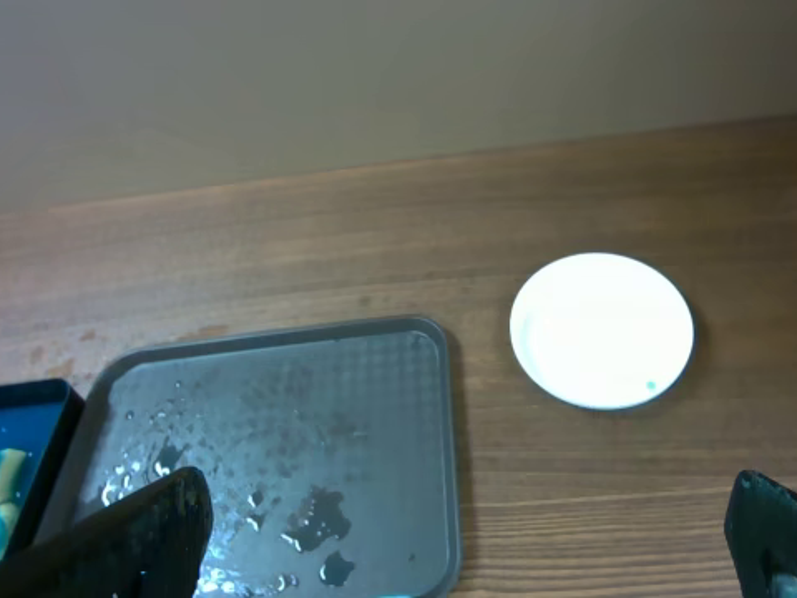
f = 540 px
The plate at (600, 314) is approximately 19 centimeters in width.
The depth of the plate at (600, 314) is 60 centimeters.
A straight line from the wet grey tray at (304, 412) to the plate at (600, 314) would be 34 centimeters long.
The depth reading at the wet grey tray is 57 centimeters.
